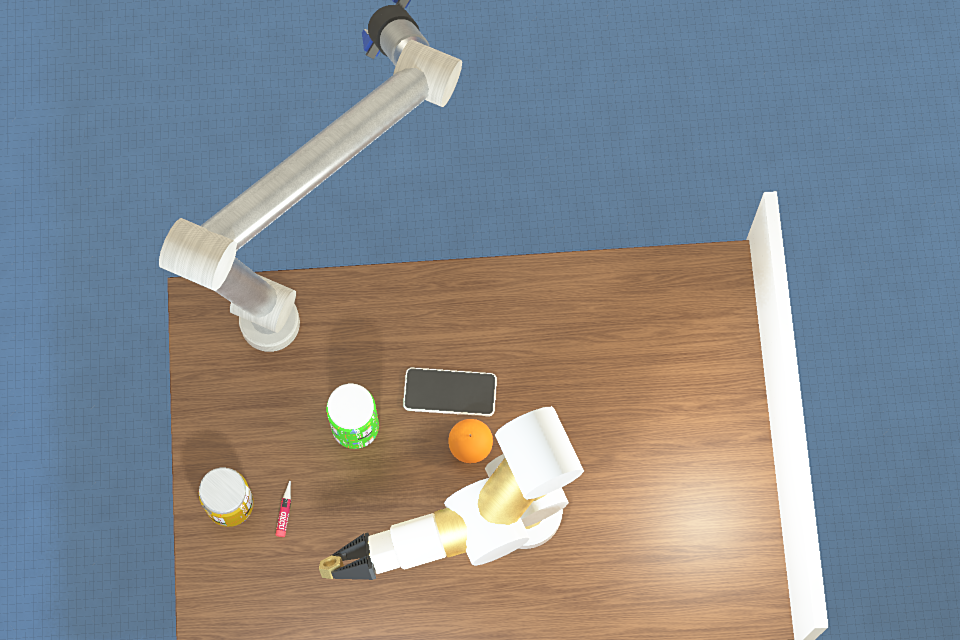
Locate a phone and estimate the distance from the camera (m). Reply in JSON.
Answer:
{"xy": [450, 392], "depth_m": 3.318}

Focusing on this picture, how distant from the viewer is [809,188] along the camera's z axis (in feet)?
14.062

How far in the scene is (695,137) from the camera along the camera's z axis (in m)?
4.320

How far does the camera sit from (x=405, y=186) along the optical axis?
428.7 cm

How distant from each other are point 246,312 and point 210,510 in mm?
313

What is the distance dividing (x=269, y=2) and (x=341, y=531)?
1.554 m

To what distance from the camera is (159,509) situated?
4.085m

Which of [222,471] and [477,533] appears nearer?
[477,533]

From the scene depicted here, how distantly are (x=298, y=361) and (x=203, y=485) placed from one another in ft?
0.926

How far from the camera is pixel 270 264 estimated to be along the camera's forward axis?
166.79 inches

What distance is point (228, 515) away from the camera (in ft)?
10.445

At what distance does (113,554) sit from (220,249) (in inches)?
58.46

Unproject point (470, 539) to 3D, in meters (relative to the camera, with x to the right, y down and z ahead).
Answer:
(-0.014, 0.317, 2.973)

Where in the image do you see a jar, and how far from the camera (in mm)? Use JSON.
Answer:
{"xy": [352, 416], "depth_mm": 3176}

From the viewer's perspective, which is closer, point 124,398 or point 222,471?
point 222,471

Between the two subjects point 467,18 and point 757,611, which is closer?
point 757,611

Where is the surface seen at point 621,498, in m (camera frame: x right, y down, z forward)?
(0.225, 0.284, 3.275)

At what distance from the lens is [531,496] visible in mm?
2908

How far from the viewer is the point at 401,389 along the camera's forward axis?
332.8cm
